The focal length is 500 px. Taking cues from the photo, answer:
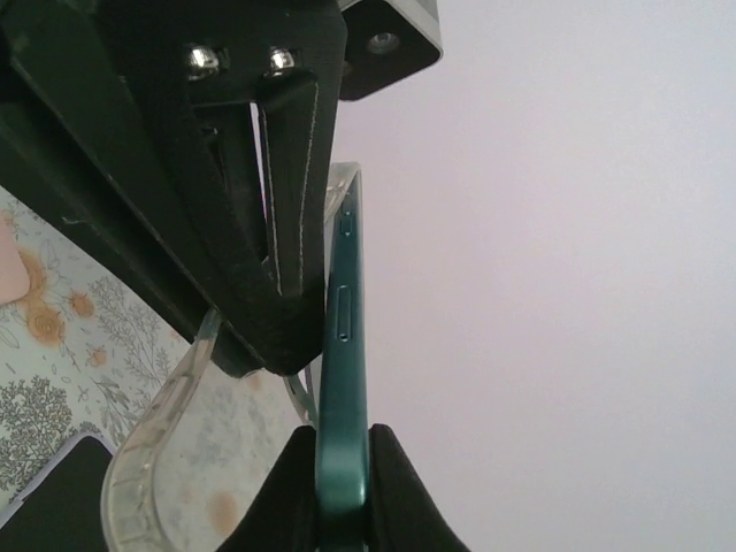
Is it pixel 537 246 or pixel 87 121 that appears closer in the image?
pixel 87 121

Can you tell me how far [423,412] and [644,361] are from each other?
22.7 cm

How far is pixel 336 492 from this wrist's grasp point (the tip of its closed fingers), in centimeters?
2.5

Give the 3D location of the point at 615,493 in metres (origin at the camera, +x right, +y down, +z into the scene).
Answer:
(0.254, 0.224, 0.517)

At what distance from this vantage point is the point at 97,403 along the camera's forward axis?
0.37m

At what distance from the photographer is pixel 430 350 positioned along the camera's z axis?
54.7cm

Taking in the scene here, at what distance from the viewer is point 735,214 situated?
451mm

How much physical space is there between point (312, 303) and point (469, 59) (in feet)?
1.48

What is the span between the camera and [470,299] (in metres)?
0.53

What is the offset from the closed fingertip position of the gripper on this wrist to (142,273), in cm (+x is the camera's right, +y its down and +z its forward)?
(-4.2, -3.5, 0.3)

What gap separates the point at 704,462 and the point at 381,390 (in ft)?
1.06

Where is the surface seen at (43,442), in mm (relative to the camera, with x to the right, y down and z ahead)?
(-224, 115, 324)

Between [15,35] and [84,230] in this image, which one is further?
[84,230]

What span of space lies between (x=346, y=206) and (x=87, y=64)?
0.09 meters

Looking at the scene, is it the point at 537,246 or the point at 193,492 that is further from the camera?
the point at 537,246

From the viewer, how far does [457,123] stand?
501 millimetres

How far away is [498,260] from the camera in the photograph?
1.678 ft

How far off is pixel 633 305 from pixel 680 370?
2.98 inches

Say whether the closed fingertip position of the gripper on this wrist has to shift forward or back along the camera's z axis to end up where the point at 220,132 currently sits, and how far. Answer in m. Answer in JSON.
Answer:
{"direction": "forward", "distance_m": 0.024}

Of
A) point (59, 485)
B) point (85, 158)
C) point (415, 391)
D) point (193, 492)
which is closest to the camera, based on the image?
point (85, 158)

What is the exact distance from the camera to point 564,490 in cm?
53.1

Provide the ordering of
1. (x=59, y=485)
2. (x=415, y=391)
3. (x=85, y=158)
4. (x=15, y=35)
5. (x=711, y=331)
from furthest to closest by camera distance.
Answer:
(x=415, y=391)
(x=711, y=331)
(x=59, y=485)
(x=85, y=158)
(x=15, y=35)

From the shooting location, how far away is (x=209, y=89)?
9.0 centimetres

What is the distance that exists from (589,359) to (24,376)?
49.2cm

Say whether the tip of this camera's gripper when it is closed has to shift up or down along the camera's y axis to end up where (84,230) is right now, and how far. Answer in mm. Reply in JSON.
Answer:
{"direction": "up", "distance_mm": 44}

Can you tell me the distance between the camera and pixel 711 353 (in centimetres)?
47.3

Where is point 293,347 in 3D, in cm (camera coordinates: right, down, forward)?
(-1.6, 1.6, 10.6)
